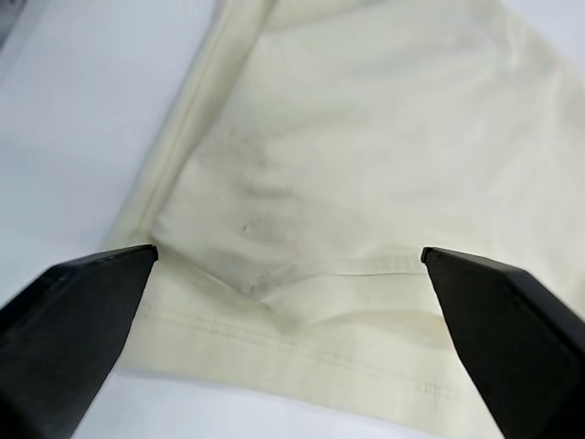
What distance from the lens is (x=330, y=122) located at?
12.7cm

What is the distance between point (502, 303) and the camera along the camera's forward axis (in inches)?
2.42

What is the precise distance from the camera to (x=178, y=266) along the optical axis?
103 millimetres

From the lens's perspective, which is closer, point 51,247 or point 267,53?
point 51,247

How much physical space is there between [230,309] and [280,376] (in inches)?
1.35

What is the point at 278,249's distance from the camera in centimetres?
11.1

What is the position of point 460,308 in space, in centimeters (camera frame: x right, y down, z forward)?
(4.7, 2.1, 7.8)

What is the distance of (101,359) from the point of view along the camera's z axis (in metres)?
0.071

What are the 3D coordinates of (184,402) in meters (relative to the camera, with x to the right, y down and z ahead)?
(-0.038, 0.060, 0.099)

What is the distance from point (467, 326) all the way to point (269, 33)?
5.51 inches

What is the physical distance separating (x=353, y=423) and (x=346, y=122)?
0.443 feet

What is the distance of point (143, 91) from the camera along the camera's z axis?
107 millimetres

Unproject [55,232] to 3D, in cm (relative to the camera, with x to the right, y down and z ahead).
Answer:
(-7.9, -0.1, 9.3)

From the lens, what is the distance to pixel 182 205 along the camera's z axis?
10.5cm

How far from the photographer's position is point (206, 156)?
0.111 meters

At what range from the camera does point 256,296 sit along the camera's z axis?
10.8 centimetres

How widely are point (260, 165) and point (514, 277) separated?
0.293 feet

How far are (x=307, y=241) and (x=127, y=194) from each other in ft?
0.228

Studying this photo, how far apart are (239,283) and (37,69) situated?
0.105 metres
